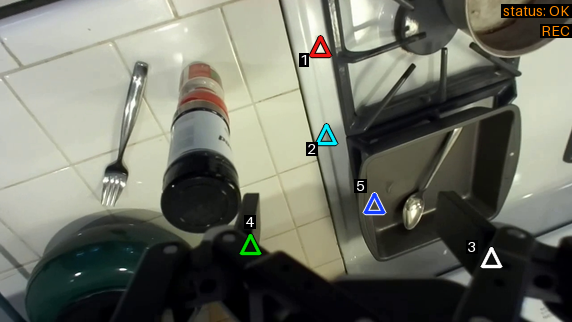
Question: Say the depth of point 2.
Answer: 44.5 cm.

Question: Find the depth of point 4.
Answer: 11.1 cm.

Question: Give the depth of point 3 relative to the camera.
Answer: 9.5 cm.

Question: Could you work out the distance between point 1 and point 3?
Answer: 32.9 cm.

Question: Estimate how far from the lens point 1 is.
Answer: 38.0 cm.

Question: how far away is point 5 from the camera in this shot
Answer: 51.5 cm.

